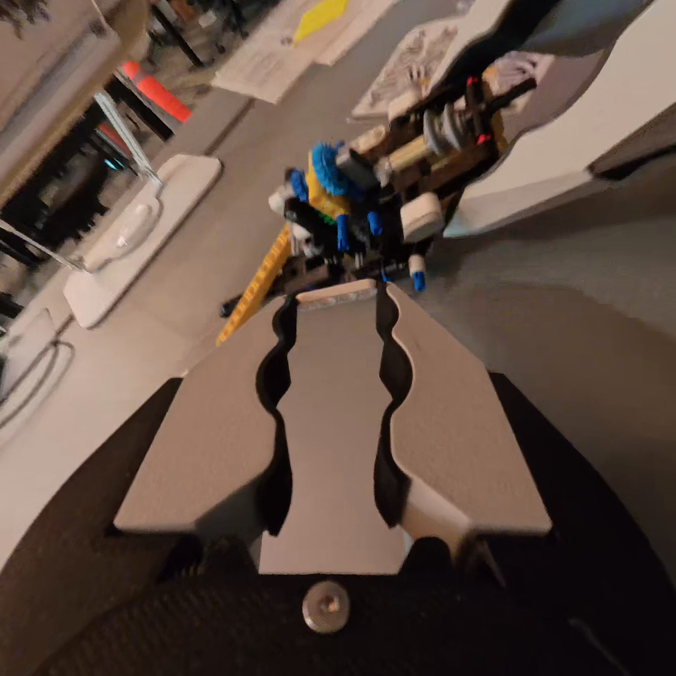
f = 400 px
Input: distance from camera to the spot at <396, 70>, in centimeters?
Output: Around 31.7cm
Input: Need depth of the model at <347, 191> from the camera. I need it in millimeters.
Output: Around 164mm
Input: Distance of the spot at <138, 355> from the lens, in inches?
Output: Around 12.5in
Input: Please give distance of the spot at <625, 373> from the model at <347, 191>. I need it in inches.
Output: Around 4.8in
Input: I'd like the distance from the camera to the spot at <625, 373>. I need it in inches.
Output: Around 5.3in
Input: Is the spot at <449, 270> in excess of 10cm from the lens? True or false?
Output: True
